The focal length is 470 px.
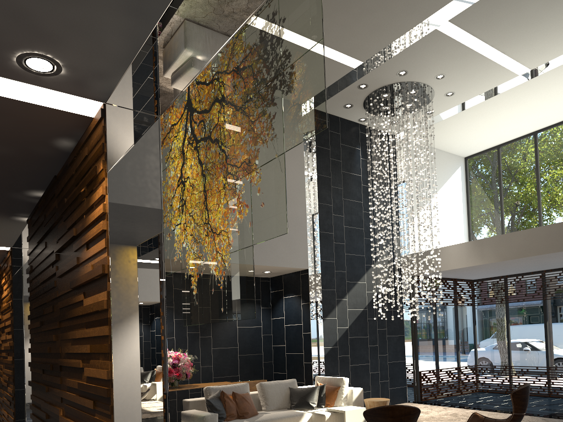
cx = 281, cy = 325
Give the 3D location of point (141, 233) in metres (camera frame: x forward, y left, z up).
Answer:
(2.64, 0.78, 0.51)

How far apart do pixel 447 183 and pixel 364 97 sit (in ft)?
12.4

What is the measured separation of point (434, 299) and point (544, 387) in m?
4.16

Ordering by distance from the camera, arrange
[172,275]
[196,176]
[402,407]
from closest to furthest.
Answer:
[402,407]
[196,176]
[172,275]

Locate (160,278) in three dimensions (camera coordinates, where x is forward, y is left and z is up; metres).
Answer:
(2.69, 0.69, 0.26)

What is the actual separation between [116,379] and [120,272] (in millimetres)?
576

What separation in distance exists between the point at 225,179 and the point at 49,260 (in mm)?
1567

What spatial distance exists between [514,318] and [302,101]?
9.64 meters

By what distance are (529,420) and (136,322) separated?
7.27m

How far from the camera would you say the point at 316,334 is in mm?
8951

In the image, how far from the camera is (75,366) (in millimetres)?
3101

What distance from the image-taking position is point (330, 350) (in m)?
9.14

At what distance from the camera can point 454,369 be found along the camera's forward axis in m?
11.4

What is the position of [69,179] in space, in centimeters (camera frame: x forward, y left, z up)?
(322, 144, 98)

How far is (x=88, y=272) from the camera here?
2744mm

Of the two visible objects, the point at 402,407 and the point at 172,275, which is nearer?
the point at 402,407

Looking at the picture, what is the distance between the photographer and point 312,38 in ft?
9.97

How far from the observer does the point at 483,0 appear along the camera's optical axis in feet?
20.9

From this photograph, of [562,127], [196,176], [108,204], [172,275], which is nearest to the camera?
[108,204]

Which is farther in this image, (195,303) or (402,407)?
(195,303)

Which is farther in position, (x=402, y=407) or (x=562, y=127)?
(x=562, y=127)

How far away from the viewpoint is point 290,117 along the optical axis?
3.25 metres

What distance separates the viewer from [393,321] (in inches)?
402
